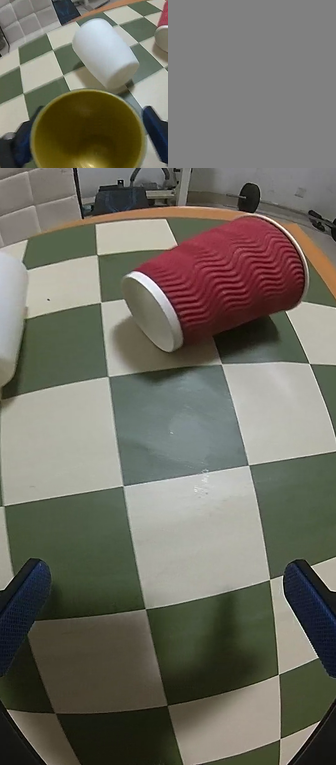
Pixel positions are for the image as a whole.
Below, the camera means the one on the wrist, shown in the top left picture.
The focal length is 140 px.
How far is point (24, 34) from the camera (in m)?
0.865
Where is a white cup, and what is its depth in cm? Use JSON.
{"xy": [105, 56], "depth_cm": 17.9}
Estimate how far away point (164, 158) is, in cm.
6.2
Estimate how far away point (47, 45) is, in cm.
30.1
